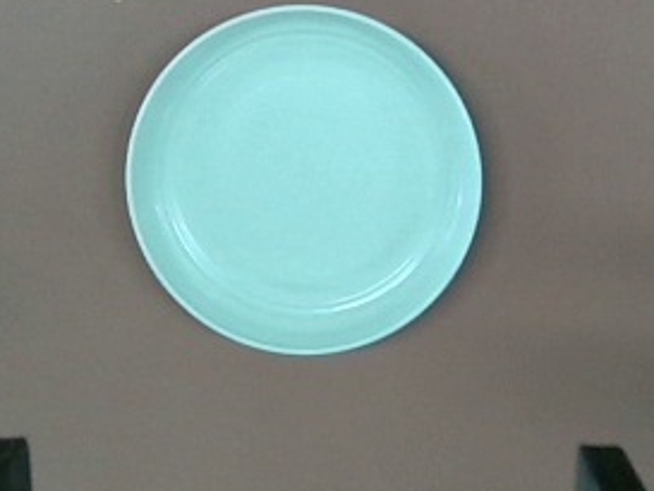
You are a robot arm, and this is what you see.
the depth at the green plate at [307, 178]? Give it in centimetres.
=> 53.8 cm, roughly.
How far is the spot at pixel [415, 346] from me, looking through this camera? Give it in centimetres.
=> 56.4 cm, roughly.
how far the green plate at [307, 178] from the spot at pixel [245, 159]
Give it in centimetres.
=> Around 3.8 cm.
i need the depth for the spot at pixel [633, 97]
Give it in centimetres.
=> Its depth is about 51.4 cm.
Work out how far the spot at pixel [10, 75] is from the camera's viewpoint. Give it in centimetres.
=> 54.2 cm from the camera.
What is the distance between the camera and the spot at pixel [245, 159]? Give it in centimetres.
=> I'd estimate 53.8 cm.
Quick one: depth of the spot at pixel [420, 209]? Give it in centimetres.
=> Its depth is about 53.5 cm.
